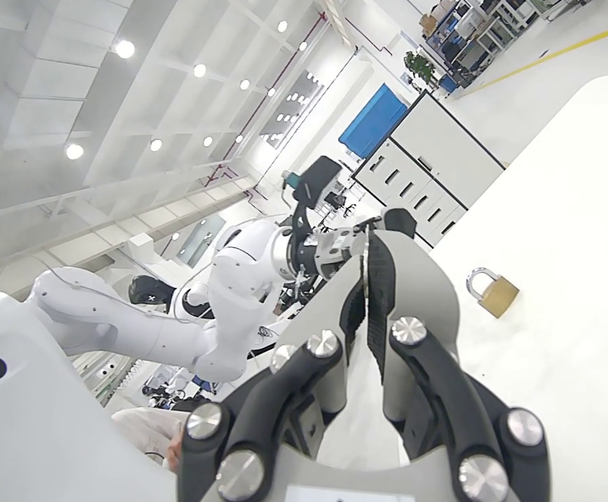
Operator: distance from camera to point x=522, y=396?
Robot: 26.3 centimetres
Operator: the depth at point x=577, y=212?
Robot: 34.4 centimetres
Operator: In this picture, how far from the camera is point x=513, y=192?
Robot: 51.5 centimetres
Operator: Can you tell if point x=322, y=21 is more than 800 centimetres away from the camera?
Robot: nope
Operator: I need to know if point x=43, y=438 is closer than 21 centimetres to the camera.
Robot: nope
